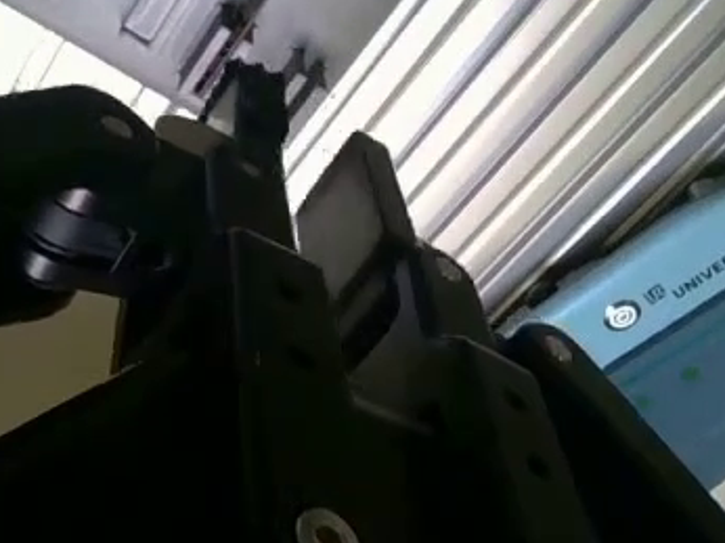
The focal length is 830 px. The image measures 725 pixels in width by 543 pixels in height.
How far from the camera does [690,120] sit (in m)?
0.39

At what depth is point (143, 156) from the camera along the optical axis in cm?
10.3

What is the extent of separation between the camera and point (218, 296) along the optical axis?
8.8 cm

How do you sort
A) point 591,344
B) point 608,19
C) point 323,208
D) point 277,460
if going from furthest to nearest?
point 591,344, point 608,19, point 323,208, point 277,460

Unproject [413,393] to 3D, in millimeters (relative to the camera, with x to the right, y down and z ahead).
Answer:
(6, 15, 105)

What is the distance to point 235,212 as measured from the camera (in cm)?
10.4

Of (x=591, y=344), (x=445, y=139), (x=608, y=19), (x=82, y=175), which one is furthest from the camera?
(x=591, y=344)

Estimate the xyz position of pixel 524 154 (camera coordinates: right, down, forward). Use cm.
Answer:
(7.5, -5.5, 39.0)

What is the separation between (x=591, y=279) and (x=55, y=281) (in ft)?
1.06

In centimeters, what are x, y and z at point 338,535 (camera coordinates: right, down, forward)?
(-0.2, 2.1, 6.8)

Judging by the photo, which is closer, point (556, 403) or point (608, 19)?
point (556, 403)

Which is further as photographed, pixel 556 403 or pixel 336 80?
pixel 336 80

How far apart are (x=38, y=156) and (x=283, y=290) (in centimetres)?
3.3

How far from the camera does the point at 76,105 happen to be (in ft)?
0.34

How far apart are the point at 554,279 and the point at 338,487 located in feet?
1.24

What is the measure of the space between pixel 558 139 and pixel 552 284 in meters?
0.08

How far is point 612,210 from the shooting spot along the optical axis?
0.41 meters

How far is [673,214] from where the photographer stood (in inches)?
15.13

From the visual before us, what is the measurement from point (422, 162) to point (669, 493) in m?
0.30

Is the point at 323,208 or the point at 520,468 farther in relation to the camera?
the point at 323,208

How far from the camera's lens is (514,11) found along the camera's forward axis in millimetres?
348

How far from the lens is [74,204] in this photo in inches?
4.03
